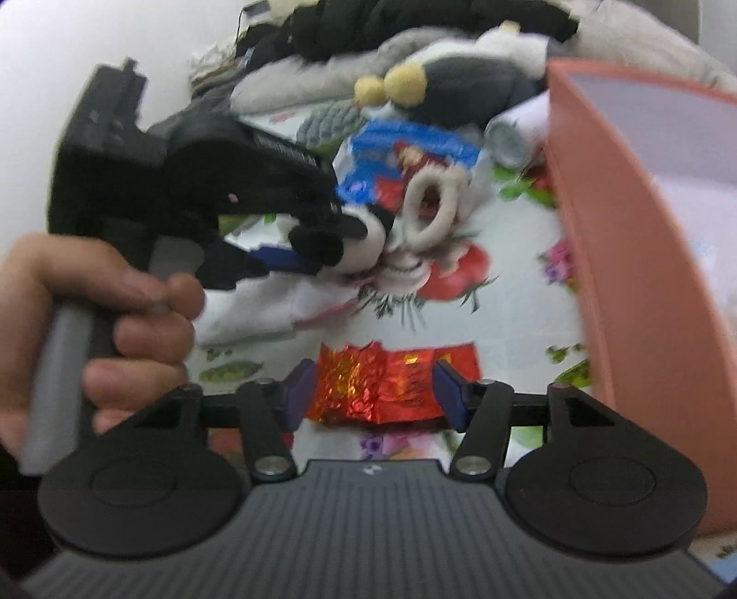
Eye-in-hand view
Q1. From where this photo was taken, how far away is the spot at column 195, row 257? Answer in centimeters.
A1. The depth is 15.7 cm.

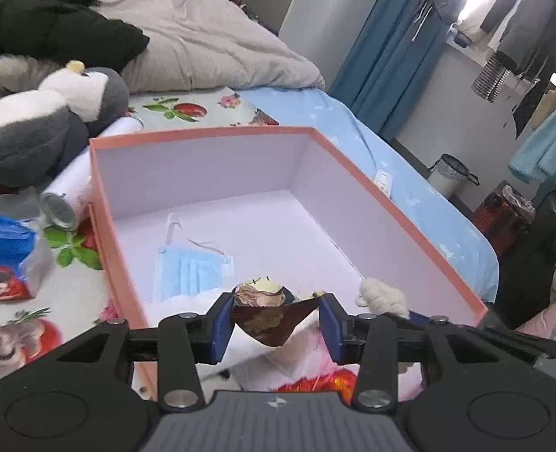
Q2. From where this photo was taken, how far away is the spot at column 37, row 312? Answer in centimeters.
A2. The depth is 26.0 cm.

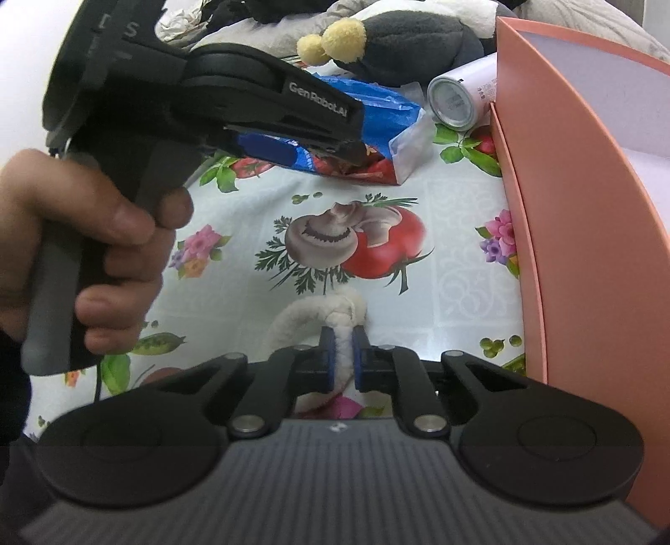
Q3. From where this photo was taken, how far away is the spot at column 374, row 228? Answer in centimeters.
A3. The depth is 22.5 cm.

